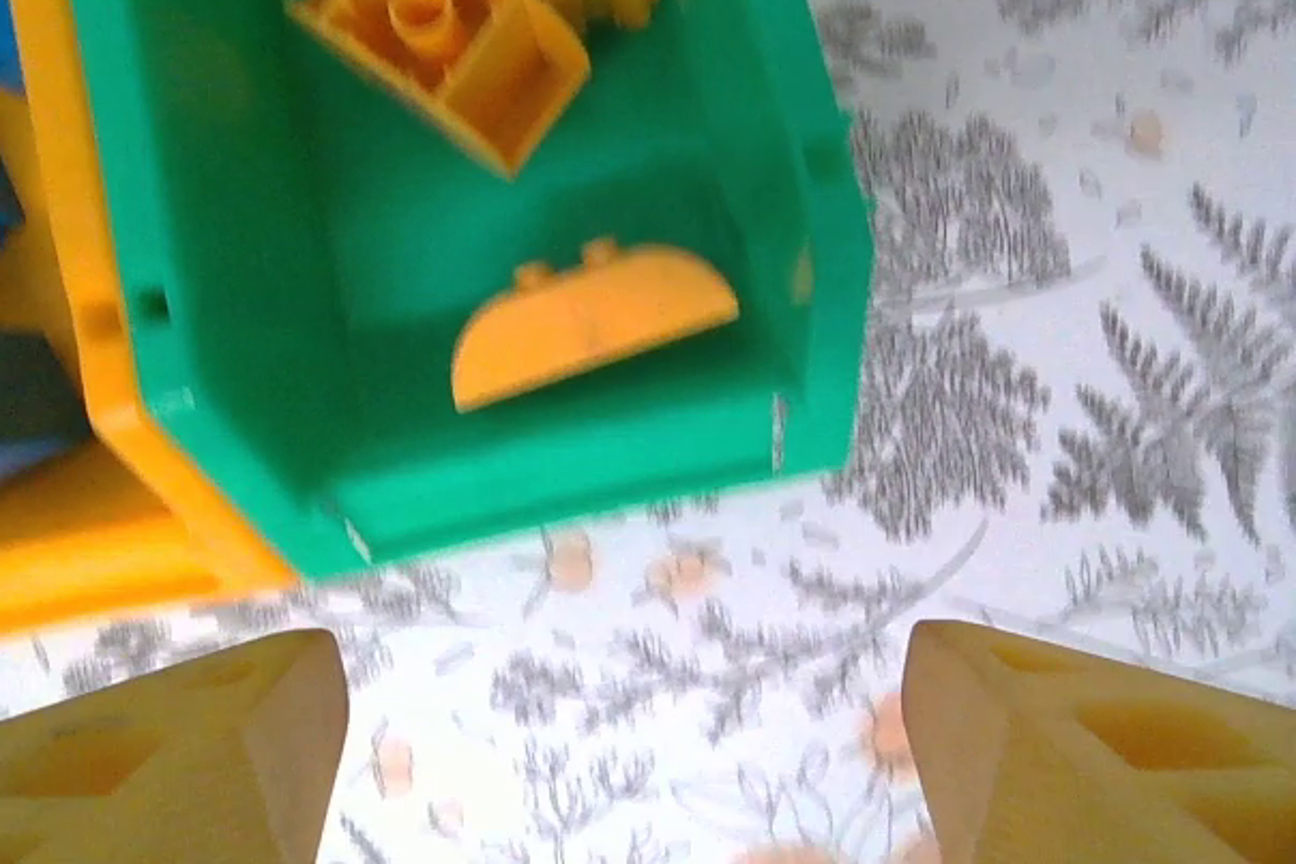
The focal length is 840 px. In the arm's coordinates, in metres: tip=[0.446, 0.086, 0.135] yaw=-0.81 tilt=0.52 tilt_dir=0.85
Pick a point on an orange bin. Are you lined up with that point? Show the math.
Orange bin: pixel (116, 530)
Spot straight below the gripper: (644, 528)
Error right in the picture ~ -0.108 m
Error up in the picture ~ 0.005 m
Picture right, in the arm's axes = (cos(yaw), sin(yaw)) = (cos(-0.81), sin(-0.81)) = (0.689, -0.724)
Picture up, in the arm's axes = (-sin(yaw), cos(yaw)) = (0.724, 0.689)
Move = error right * picture right + error up * picture up = -0.108 * (0.689, -0.724) + 0.005 * (0.724, 0.689) = (-0.071, 0.082) m
Target = tip + move = (0.446, 0.086) + (-0.071, 0.082) = (0.375, 0.168) m
Length of the move = sqrt((-0.071)**2 + 0.082**2) = 0.108 m
Lined up (within 0.02 m)? 0.108 >= 0.02, so no
